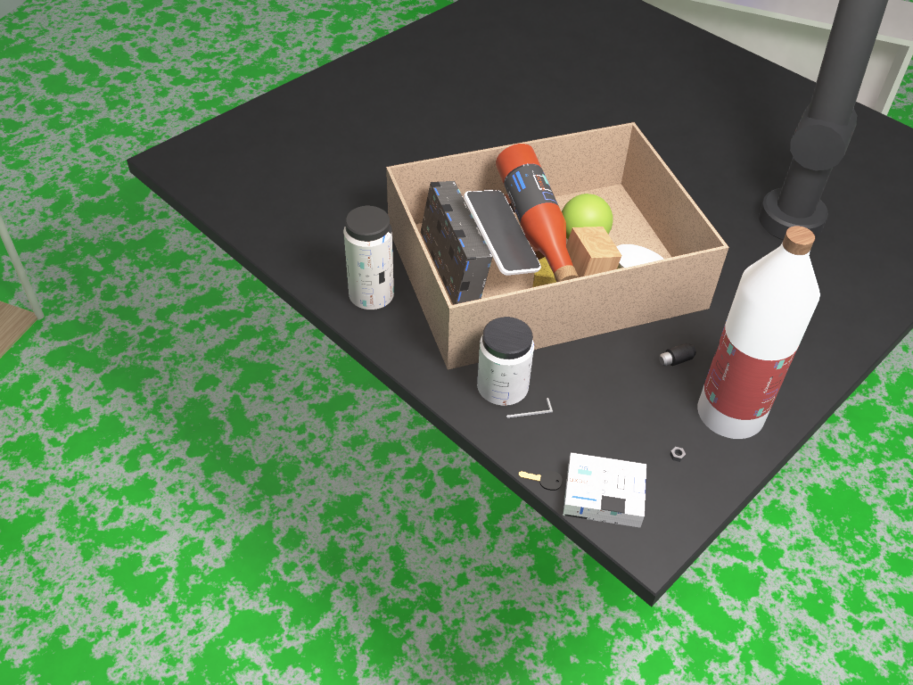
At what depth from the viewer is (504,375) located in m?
1.203

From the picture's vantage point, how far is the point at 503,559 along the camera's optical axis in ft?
6.848

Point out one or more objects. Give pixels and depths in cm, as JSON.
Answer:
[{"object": "phone", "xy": [502, 232], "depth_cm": 133.0}, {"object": "plug", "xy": [678, 355], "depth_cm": 129.5}]

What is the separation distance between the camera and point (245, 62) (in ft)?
11.058

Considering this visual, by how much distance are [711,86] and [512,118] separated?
39.3cm

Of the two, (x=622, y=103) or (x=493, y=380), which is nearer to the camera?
(x=493, y=380)

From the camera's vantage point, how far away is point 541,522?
84.76 inches

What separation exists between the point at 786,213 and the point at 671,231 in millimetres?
196

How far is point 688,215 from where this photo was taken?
54.12 inches

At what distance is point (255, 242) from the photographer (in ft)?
4.775

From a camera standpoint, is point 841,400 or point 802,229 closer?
point 802,229

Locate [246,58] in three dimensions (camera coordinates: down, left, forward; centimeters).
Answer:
(-101.1, 74.7, 339.0)

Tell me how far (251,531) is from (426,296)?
101.8 cm

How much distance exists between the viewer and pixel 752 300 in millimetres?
1070

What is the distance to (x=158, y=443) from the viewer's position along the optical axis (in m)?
2.269

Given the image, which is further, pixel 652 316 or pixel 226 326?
pixel 226 326

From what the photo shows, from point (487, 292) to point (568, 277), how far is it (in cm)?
15.1

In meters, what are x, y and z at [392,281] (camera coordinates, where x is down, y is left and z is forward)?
(-0.087, 0.091, 1.353)
